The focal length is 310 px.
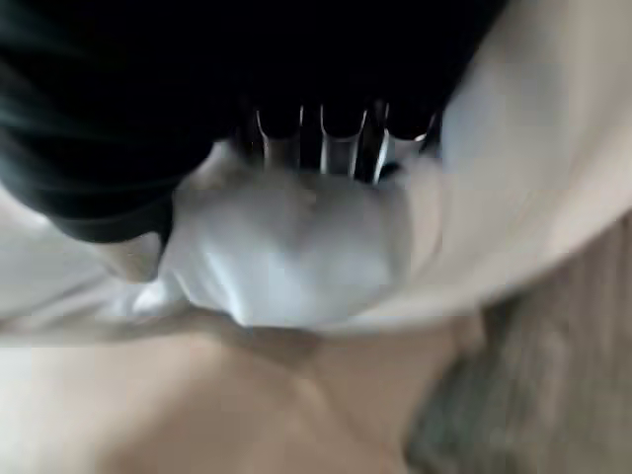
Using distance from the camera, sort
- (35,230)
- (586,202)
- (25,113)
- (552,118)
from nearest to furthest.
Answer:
(25,113)
(552,118)
(586,202)
(35,230)

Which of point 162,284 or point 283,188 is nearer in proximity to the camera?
point 283,188

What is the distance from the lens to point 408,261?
0.092 m

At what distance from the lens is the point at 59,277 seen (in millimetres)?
123

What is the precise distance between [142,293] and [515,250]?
131mm

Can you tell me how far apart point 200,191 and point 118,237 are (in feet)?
0.078

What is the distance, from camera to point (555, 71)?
2.31 inches

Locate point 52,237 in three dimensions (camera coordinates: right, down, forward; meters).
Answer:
(-0.087, -0.006, 0.110)

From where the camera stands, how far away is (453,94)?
6.8 centimetres

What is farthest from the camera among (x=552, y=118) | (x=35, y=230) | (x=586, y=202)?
(x=35, y=230)

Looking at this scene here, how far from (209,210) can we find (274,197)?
0.059 feet

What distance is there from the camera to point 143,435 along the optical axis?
16.1cm

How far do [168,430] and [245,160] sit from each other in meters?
0.154

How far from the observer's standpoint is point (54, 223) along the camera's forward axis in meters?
0.070

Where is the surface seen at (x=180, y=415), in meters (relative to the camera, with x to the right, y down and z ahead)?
(-0.066, 0.089, 0.172)

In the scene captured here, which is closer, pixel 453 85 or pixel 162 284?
pixel 453 85

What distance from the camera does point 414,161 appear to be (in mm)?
77

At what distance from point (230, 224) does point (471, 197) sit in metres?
0.063

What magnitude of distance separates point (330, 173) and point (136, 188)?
0.046 m

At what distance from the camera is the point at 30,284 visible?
12.5 cm

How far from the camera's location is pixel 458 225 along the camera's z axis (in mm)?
86

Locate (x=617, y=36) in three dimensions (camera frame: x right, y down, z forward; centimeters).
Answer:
(7.7, -5.3, 7.2)

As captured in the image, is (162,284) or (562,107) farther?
(162,284)
